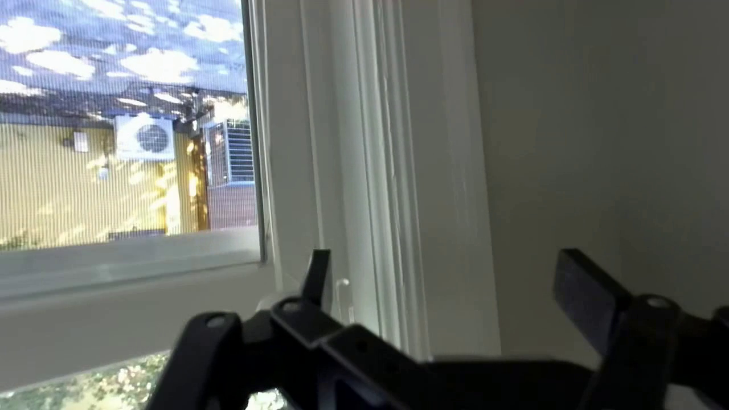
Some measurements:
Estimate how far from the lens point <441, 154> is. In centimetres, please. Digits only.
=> 31.4
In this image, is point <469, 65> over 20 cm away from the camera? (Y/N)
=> Y
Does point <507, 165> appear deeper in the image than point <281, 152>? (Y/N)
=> Y
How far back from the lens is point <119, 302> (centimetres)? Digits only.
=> 21.6
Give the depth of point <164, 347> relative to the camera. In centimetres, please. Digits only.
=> 22.8
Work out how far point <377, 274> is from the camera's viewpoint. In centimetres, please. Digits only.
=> 29.5
